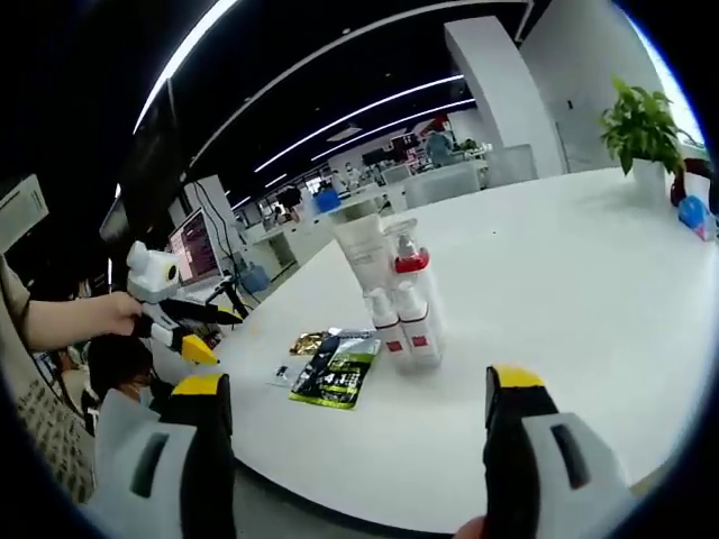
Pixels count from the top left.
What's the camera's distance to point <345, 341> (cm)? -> 37.8
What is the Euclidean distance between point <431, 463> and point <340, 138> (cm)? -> 588.0
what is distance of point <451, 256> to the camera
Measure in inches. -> 20.1
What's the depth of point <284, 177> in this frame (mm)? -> 5223
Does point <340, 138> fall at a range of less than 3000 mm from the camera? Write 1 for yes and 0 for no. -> 0
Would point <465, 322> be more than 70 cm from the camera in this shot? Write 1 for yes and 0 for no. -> 0
